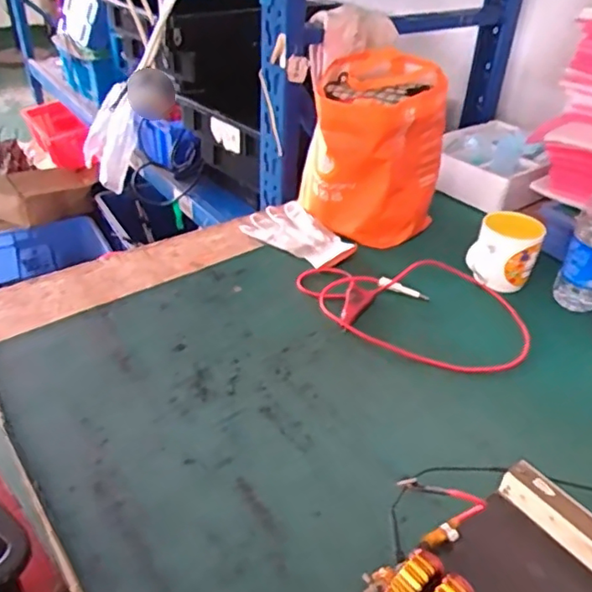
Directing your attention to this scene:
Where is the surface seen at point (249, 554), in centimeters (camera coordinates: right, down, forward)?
(-4.0, 22.0, 49.0)

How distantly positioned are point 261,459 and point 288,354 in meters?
0.158

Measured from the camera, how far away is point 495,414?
2.083ft

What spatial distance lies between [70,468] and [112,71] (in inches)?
60.34

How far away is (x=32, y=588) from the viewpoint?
475 mm

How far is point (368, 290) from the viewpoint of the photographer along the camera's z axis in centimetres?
79.0

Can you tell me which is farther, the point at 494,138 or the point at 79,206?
the point at 79,206

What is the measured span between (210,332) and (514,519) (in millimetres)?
398

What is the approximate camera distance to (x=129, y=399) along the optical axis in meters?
0.624

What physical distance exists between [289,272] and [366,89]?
0.306 m

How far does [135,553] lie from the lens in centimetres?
48.6

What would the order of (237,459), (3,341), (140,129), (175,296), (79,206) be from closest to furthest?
(237,459)
(3,341)
(175,296)
(140,129)
(79,206)

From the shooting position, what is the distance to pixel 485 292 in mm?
809

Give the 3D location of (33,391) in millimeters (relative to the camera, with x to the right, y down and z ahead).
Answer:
(-284, 103, 624)

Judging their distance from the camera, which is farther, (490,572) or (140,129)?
(140,129)

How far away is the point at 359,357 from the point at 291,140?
48.6cm

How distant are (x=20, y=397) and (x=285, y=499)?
307mm

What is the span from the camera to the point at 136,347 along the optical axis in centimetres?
68.8

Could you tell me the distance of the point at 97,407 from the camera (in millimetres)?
614

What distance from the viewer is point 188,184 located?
1.471 meters

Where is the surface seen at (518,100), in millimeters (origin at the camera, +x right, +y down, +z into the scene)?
(491, -432, 1269)

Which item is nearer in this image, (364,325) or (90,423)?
(90,423)

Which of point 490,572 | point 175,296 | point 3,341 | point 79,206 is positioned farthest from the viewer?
point 79,206
